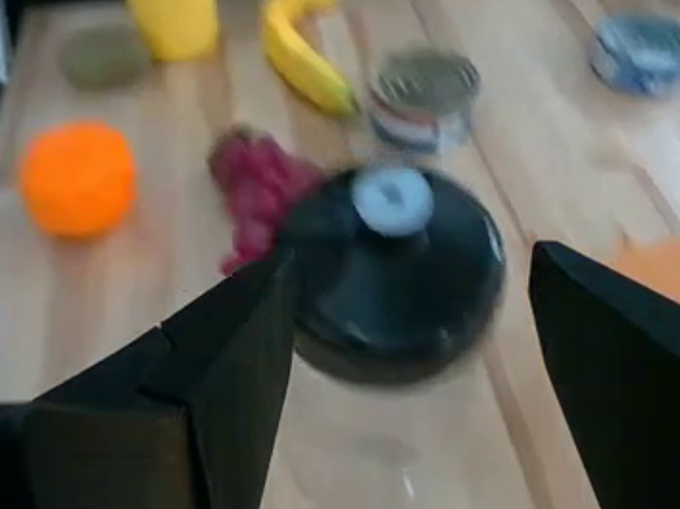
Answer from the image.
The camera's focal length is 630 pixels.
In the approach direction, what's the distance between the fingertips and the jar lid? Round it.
around 4 centimetres

